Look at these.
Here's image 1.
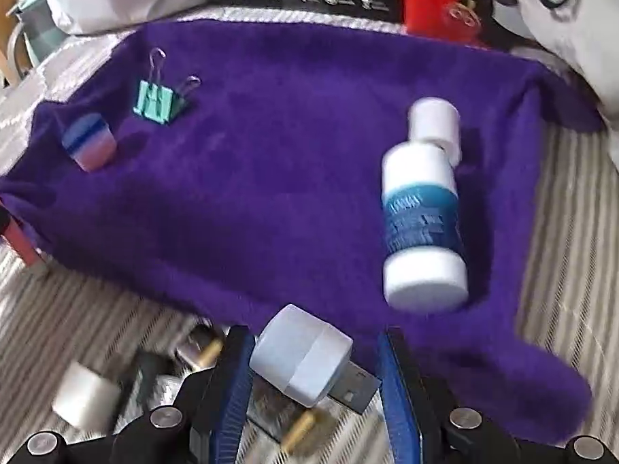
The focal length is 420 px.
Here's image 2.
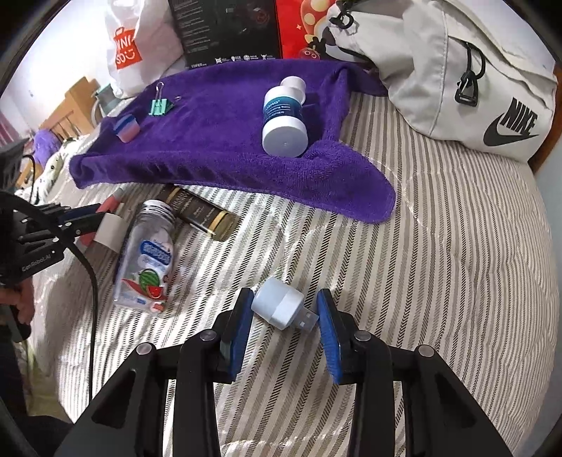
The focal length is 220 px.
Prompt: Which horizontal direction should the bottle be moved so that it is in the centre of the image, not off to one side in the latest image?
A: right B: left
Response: A

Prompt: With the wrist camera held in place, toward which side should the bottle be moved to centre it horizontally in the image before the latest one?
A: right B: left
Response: B

